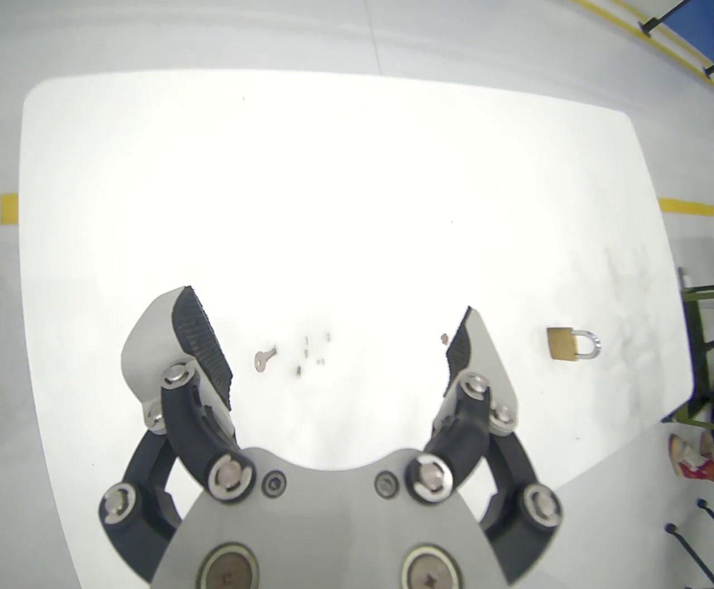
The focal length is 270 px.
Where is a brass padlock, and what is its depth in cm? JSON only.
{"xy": [561, 338], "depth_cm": 34.6}
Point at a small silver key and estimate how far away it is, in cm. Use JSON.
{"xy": [261, 358], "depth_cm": 26.5}
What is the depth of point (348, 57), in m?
1.043
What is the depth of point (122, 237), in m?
0.244
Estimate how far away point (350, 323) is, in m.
0.293
